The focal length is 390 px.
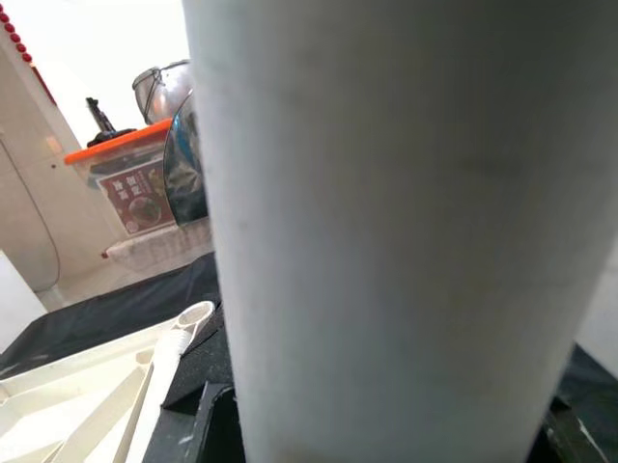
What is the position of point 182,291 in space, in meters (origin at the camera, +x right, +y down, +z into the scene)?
(-0.234, 0.117, 0.713)

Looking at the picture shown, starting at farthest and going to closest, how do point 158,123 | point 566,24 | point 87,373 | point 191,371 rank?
point 158,123, point 87,373, point 191,371, point 566,24

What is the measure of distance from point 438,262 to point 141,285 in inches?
33.66

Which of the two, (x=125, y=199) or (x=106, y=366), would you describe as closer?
(x=106, y=366)

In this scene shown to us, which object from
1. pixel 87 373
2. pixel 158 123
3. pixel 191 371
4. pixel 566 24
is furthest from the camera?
pixel 158 123

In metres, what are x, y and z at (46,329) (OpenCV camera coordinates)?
(-0.525, 0.201, 0.769)

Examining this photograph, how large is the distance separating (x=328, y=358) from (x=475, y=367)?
0.019 metres

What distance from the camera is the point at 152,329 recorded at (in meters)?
0.539

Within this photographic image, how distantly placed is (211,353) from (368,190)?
0.047 m

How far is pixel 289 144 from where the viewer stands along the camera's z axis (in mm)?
40

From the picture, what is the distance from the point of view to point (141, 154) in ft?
3.459

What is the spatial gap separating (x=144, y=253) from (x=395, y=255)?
116.7 cm

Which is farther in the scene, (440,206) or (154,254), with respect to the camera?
(154,254)

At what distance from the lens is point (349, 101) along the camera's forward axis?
3.7 centimetres

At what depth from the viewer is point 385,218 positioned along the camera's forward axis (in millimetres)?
41

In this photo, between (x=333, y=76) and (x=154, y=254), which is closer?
(x=333, y=76)

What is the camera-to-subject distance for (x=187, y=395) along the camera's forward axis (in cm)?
6.4

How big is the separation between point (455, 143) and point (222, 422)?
0.055 meters

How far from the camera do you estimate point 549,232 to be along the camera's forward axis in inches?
1.66

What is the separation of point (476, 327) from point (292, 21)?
39 mm

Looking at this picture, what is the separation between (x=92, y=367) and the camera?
521 mm

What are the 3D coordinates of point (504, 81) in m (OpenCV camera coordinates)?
(0.018, -0.013, 0.035)

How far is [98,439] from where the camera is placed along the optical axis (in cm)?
41.5
